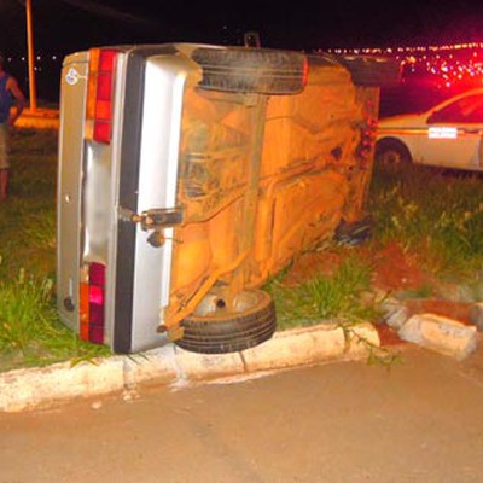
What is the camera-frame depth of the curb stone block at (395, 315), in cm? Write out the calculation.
Opposite edges: (404, 304), (387, 325)
Real size across the line of sight ≈ 20.1 cm
Size in pixels = √((404 − 387)² + (325 − 304)²) = 27 px
Focal length ≈ 730 px
Depth = focal length × real size ÷ size in pixels = 730 × 20.1 ÷ 27 = 543.4 cm
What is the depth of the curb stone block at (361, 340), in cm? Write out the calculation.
Opposite edges: (345, 339), (379, 339)
Real size across the line of sight ≈ 23.4 cm
Size in pixels = 379 − 345 = 34 px
Depth = focal length × real size ÷ size in pixels = 730 × 23.4 ÷ 34 = 502.4 cm
